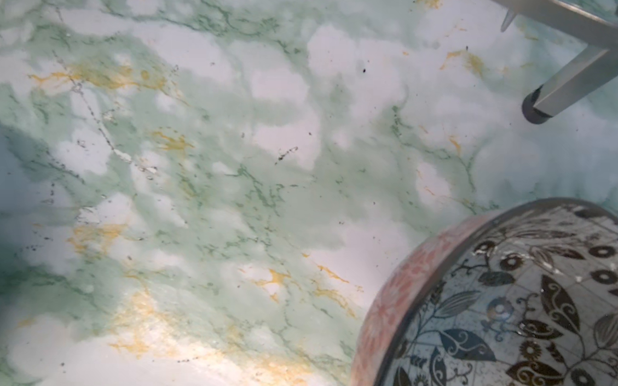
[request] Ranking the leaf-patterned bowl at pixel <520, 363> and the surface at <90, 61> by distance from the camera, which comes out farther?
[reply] The surface at <90, 61>
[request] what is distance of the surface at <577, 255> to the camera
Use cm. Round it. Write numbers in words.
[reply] Thirteen centimetres
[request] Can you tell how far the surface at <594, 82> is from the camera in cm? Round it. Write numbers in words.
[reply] Fifteen centimetres
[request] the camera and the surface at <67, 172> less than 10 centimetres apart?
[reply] No
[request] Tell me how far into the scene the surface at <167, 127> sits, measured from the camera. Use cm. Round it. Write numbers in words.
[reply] Twenty-two centimetres
